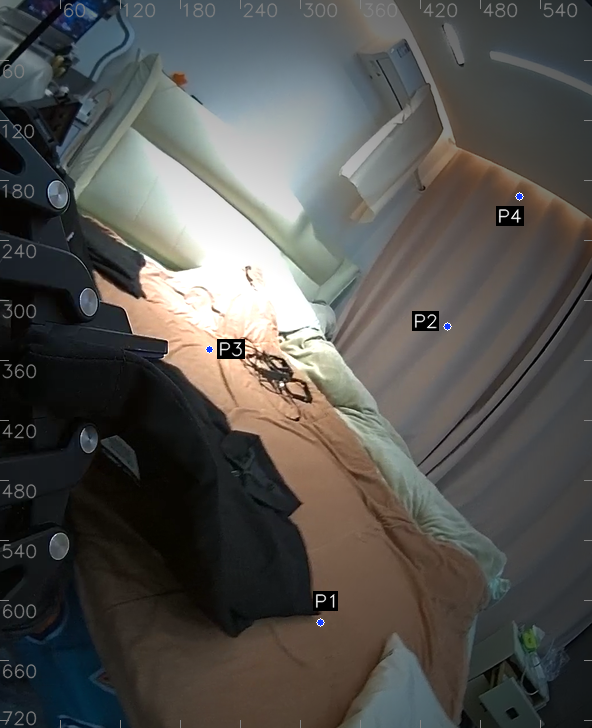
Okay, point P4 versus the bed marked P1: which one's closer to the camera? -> the bed marked P1
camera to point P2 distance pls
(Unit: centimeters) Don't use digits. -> one hundred eighty-four centimetres
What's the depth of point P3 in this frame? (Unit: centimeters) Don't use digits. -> one hundred one centimetres
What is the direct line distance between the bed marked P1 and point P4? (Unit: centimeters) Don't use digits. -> two hundred forty centimetres
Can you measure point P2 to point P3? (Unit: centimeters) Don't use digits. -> one hundred forty centimetres
